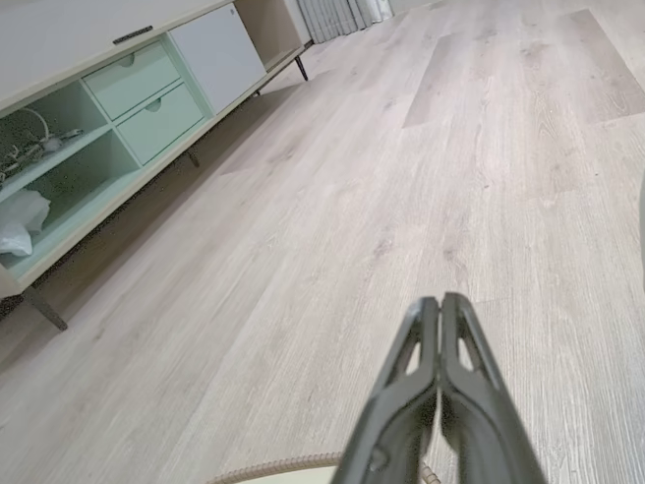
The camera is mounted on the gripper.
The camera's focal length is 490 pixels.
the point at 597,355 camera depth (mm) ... 601
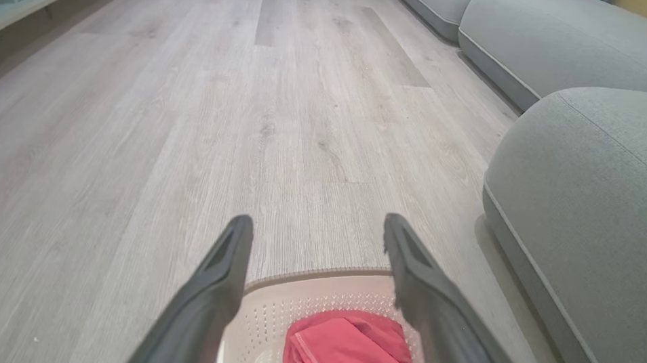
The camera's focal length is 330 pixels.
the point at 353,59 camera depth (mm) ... 1472
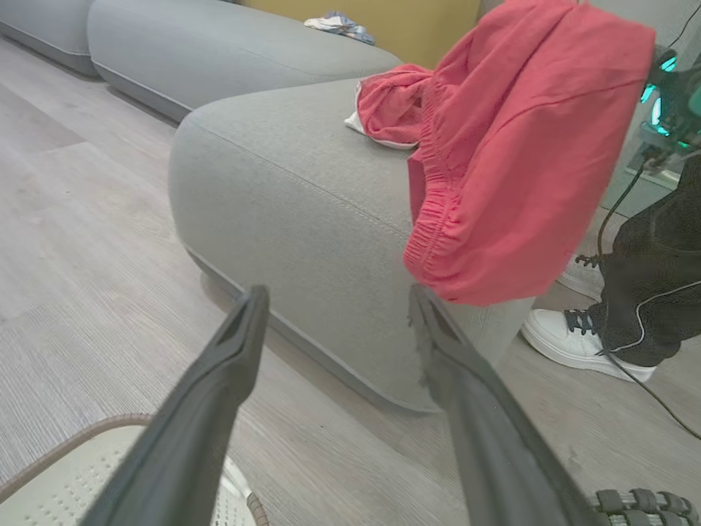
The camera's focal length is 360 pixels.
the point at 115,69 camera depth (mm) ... 1288
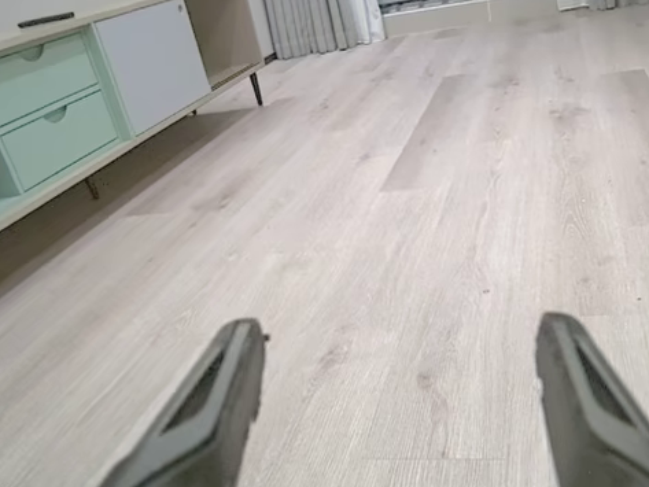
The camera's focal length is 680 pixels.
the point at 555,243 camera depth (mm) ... 1220
